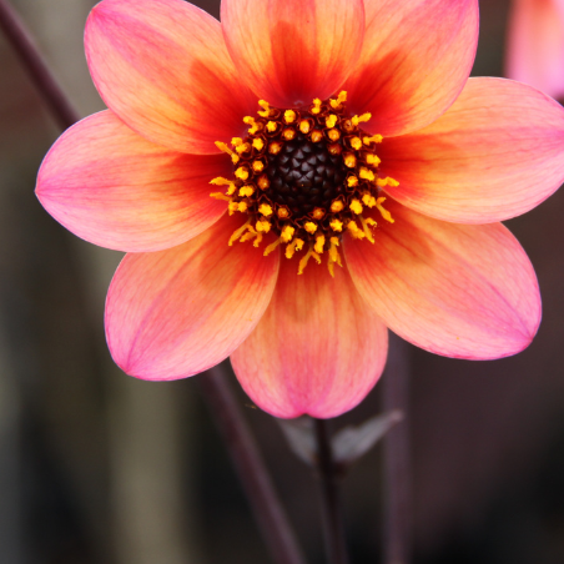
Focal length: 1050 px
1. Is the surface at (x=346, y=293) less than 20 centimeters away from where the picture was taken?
Yes.
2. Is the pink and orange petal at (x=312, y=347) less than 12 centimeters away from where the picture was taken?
No.
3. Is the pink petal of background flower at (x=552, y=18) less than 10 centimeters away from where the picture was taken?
No.
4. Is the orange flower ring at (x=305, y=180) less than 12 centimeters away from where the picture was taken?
No.
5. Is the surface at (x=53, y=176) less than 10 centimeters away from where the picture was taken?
No.
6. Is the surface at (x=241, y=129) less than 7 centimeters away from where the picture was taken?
No.
